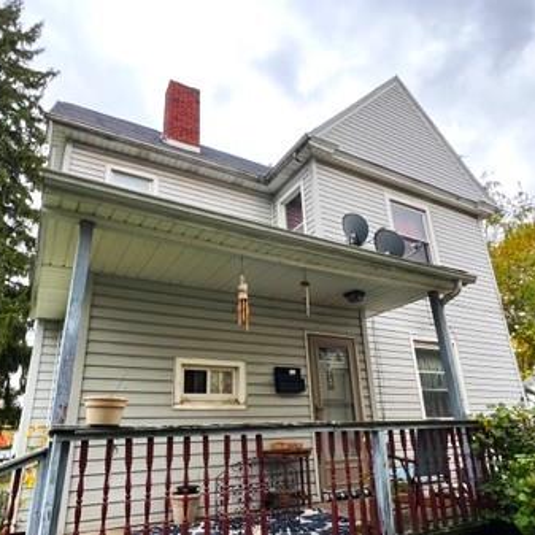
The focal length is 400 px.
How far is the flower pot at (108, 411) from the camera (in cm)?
268.4
